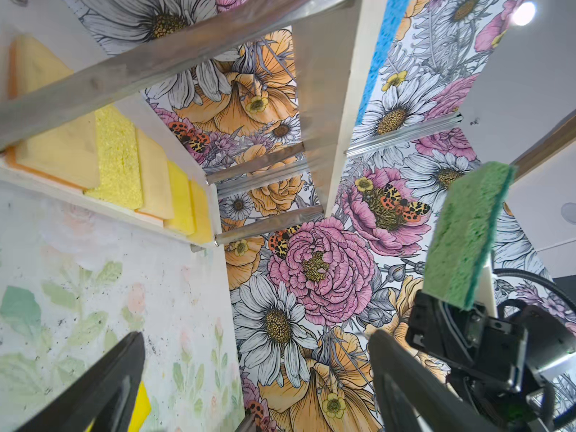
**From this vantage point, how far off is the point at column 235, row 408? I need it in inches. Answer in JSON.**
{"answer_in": 24.7}

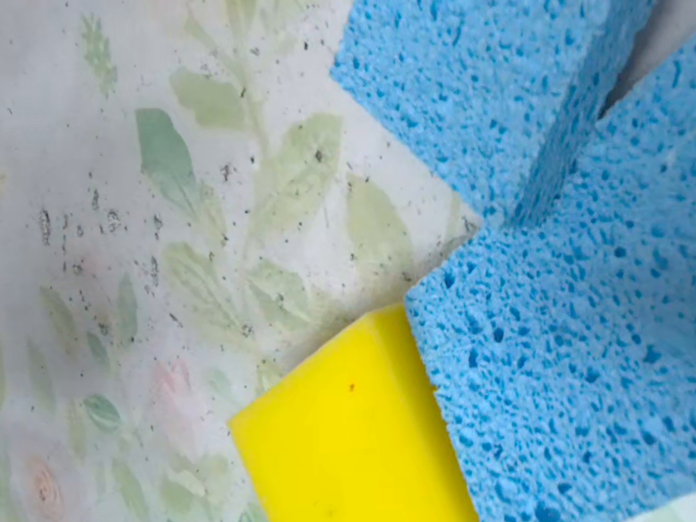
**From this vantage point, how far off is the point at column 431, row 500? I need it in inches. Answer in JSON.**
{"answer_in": 6.4}

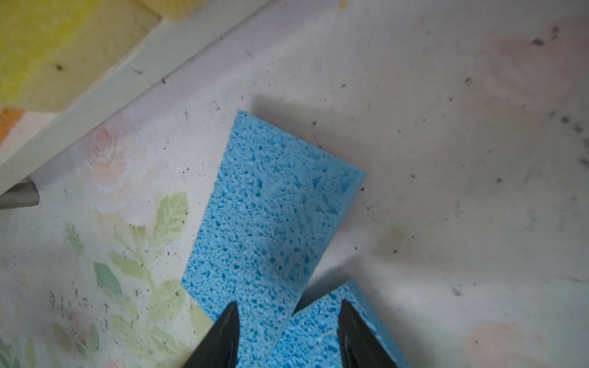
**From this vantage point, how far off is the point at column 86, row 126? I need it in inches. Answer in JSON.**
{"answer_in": 4.0}

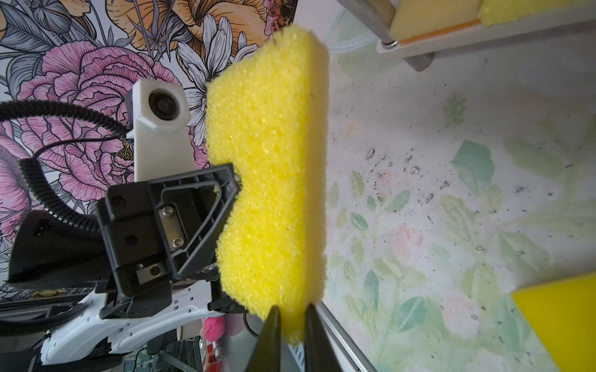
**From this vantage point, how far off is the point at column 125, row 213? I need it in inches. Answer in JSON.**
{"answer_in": 5.2}

